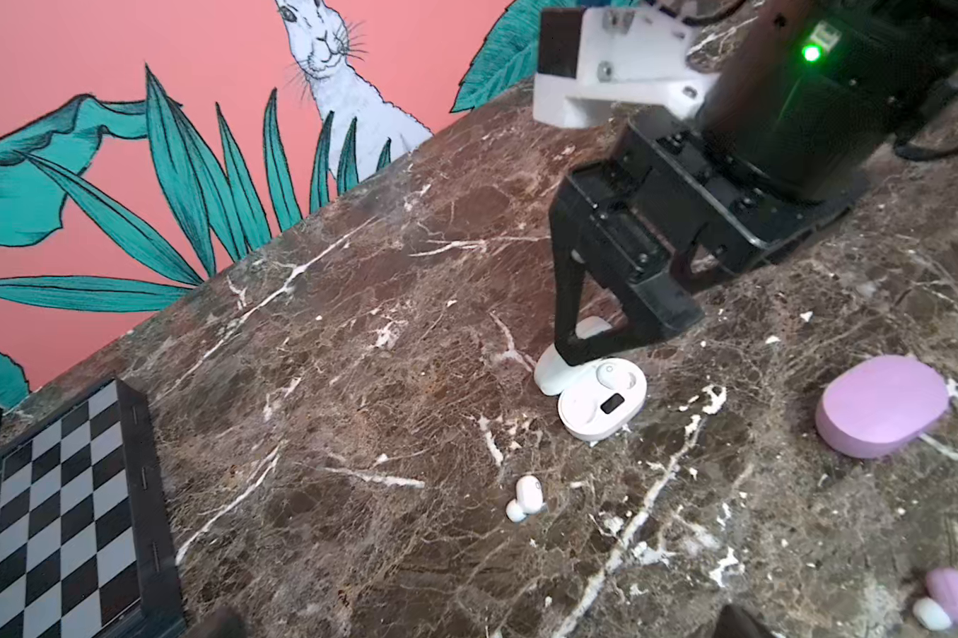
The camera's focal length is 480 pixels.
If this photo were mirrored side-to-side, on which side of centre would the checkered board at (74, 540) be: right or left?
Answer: right
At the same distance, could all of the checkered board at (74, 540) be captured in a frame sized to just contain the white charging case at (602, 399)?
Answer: no
